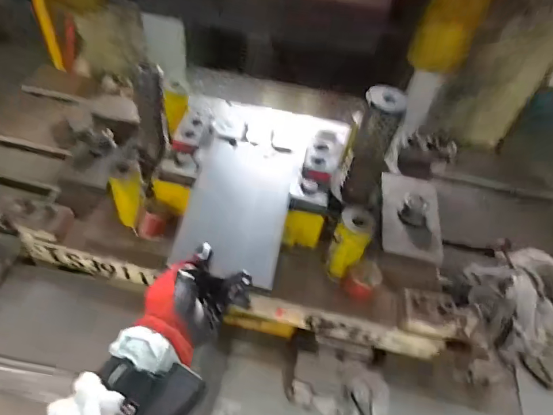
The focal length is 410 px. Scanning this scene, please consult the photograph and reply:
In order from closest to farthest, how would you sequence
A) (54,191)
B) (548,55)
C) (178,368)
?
1. (178,368)
2. (54,191)
3. (548,55)

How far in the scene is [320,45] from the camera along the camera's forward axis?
207.1 centimetres

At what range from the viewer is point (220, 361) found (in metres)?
0.579

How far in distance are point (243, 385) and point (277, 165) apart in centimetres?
30.9

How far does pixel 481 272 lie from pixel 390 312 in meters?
0.290

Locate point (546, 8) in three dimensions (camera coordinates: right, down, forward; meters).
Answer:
(0.468, -0.349, 0.788)

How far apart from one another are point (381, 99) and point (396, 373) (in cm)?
39.1

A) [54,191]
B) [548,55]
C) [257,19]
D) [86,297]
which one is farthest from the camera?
[257,19]

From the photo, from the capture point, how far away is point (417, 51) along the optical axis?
0.335 meters

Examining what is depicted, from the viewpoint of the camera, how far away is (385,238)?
0.588m

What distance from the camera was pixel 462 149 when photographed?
3.274 feet

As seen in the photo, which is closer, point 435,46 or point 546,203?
point 435,46

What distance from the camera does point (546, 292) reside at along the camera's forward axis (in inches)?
27.61

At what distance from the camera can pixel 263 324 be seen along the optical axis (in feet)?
1.936

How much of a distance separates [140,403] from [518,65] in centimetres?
91.5

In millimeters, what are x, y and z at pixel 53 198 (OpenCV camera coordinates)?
(-344, -14, 594)

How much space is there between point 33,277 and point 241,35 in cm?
191.0

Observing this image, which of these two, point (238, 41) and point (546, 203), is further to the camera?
point (238, 41)

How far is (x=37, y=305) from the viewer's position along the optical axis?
50.5 cm

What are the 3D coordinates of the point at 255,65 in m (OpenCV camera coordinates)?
(-0.125, -0.761, 2.220)

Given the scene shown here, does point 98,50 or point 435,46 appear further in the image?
point 98,50

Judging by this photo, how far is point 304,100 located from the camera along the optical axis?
1.417m

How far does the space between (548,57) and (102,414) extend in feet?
3.122
